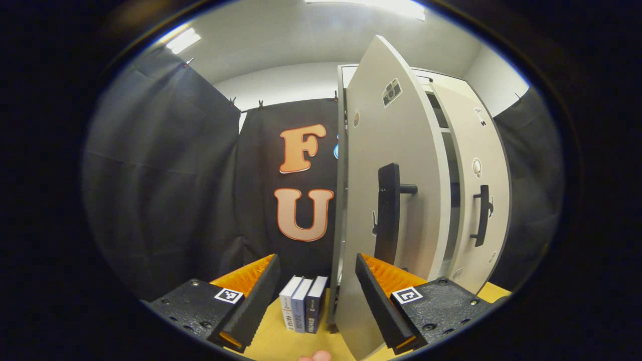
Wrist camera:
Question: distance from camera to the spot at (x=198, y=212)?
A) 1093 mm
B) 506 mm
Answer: B)

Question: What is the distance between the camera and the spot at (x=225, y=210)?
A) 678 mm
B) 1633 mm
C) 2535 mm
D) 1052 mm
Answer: A)

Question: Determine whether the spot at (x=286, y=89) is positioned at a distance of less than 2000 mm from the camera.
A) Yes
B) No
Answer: A)

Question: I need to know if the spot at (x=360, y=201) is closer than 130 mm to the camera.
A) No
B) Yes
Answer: A)

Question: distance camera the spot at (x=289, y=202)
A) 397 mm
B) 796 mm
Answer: B)

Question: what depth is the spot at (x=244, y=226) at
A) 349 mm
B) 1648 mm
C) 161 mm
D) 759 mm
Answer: D)

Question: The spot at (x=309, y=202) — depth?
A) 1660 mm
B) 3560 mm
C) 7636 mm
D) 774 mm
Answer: D)

